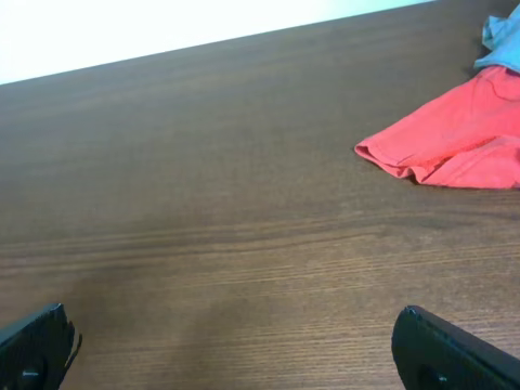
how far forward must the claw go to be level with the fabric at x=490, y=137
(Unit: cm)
About 22.7 cm, forward only.
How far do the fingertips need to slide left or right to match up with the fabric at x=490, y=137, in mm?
Probably 225 mm to the right.
